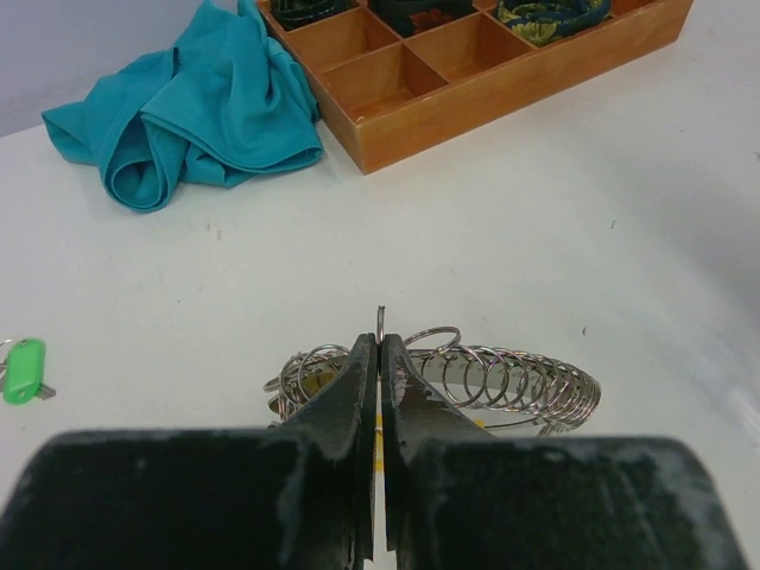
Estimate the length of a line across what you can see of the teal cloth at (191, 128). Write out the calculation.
Actual span ~ 19.5 cm
Edges: (105, 188), (292, 59)
Span in pixels = sqrt((292 - 105)**2 + (188 - 59)**2) = 227 px
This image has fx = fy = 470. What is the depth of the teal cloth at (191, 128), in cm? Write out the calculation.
Depth = focal length * actual span / span in pixels = 470 * 19.5 / 227 = 40.4 cm
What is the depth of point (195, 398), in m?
0.28
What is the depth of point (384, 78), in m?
0.42
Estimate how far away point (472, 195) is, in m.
0.36
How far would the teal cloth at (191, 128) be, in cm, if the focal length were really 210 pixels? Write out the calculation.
Depth = focal length * actual span / span in pixels = 210 * 19.5 / 227 = 18.0 cm
